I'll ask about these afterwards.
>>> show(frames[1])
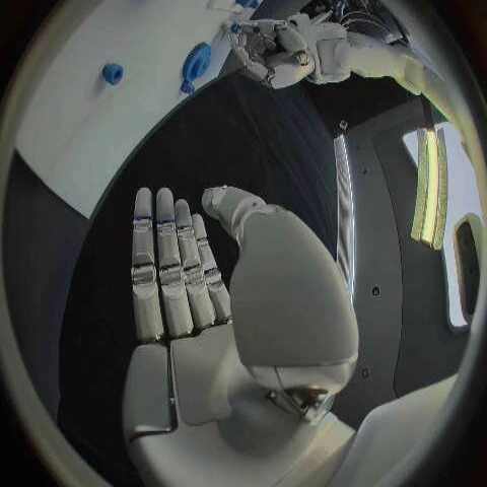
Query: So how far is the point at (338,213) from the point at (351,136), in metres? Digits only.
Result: 1.33
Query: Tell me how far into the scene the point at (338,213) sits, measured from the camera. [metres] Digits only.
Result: 1.71
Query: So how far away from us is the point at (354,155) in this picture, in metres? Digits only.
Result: 1.65
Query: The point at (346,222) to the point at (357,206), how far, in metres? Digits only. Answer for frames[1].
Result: 0.27
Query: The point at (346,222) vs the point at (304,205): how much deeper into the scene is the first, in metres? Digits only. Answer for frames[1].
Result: 0.57
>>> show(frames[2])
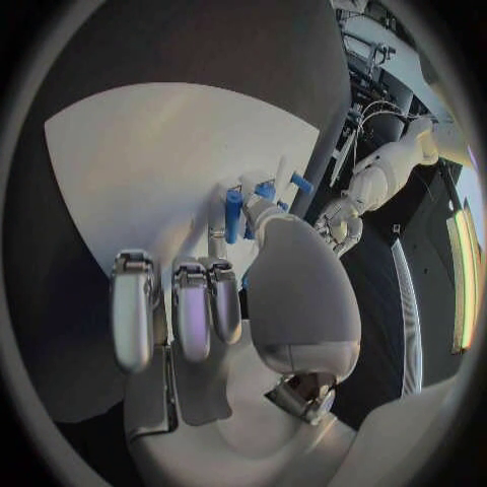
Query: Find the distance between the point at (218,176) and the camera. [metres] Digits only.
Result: 0.12
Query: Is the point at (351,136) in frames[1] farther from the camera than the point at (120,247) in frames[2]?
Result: yes
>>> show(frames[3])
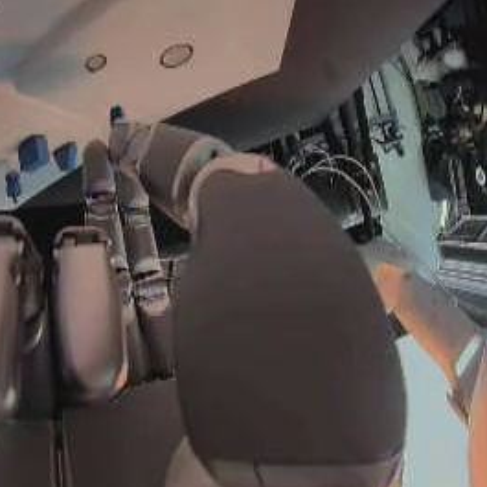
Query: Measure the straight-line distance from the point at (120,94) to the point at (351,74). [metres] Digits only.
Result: 0.32
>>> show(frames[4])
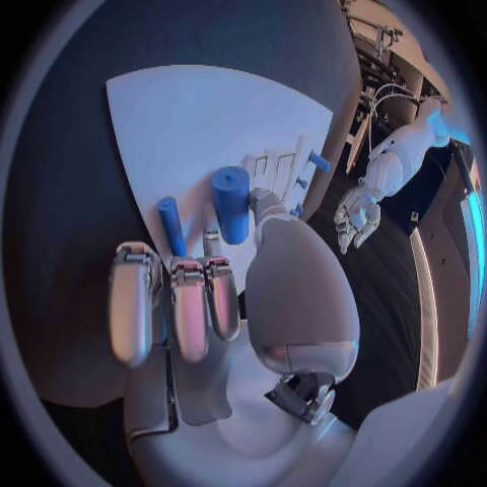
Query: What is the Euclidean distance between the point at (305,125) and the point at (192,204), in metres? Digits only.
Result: 0.20
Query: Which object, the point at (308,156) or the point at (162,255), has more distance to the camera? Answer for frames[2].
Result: point at (308,156)
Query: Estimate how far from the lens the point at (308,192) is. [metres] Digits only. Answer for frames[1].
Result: 1.12
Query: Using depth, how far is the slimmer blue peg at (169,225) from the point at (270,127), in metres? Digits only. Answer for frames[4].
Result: 0.12
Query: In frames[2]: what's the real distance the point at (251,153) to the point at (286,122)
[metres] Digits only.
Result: 0.07
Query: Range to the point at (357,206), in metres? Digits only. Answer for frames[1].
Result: 1.52
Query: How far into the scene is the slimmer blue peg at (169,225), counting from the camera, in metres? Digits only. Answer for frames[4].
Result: 0.09
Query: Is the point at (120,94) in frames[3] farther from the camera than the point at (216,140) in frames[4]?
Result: yes
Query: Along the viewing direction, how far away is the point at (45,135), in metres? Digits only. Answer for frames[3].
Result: 0.14
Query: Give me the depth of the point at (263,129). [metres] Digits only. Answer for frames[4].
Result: 0.12
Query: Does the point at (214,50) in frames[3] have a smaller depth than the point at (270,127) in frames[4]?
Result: no
